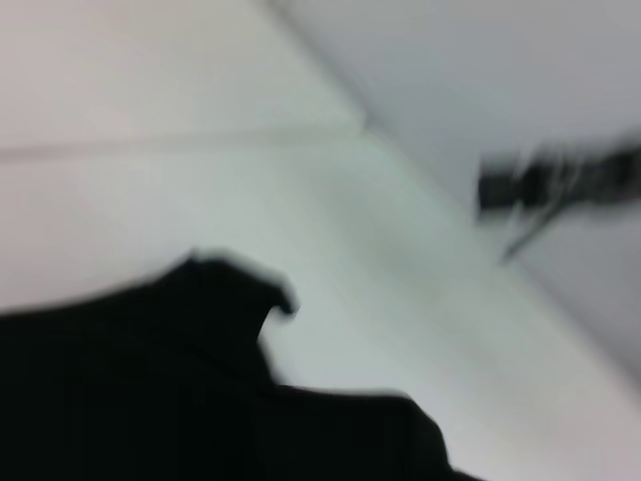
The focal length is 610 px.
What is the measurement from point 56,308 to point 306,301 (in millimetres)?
156

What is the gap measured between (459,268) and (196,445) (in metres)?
0.328

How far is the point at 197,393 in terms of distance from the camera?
11.00 inches

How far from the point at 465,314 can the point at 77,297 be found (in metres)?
0.303

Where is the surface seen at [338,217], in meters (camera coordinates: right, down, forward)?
(0.019, -0.021, 0.473)

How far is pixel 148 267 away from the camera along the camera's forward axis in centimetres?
32.8

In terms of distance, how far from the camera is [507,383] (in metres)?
0.450

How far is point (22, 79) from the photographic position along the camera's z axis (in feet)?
1.209

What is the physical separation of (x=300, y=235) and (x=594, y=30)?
0.327 m

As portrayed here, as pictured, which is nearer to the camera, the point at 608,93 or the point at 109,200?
the point at 109,200

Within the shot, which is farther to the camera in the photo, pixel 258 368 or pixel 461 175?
pixel 461 175

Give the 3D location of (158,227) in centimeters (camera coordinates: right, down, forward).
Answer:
(-8.9, -0.9, 35.2)

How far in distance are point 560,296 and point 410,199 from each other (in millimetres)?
185

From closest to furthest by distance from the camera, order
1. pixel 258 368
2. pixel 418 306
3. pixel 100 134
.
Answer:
pixel 258 368 → pixel 100 134 → pixel 418 306

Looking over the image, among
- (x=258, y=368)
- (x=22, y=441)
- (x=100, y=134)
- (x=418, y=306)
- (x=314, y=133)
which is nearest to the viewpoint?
(x=22, y=441)

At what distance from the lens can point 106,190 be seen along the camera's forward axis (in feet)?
1.142

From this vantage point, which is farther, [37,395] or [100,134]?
[100,134]

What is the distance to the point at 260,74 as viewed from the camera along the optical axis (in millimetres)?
560

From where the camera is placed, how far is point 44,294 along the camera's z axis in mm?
281

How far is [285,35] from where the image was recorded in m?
0.657

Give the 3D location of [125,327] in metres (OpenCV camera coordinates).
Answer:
(-0.086, 0.038, 0.282)

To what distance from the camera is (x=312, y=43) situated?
2.257ft

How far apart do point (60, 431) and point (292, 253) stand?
0.202m
